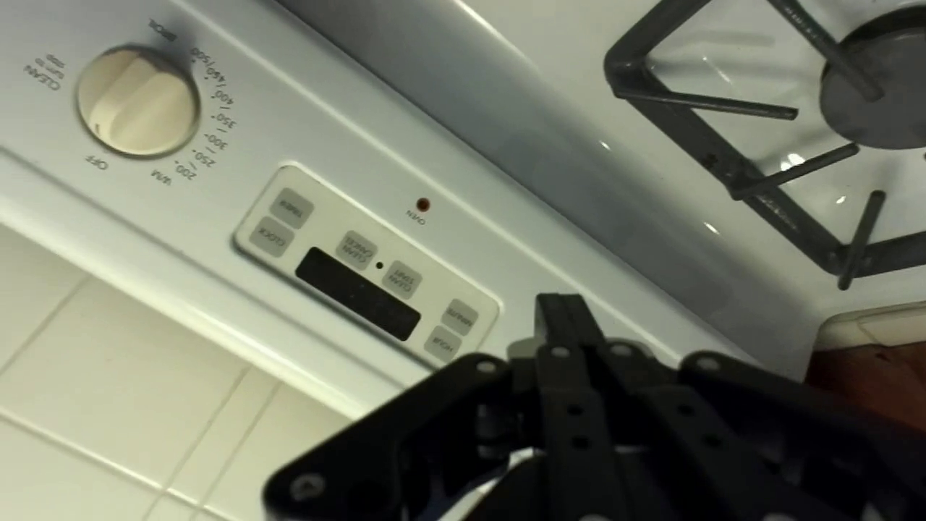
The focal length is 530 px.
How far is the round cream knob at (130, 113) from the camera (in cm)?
25.0
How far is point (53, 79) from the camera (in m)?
0.247
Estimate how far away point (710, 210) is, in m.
0.413
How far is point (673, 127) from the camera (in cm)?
36.8
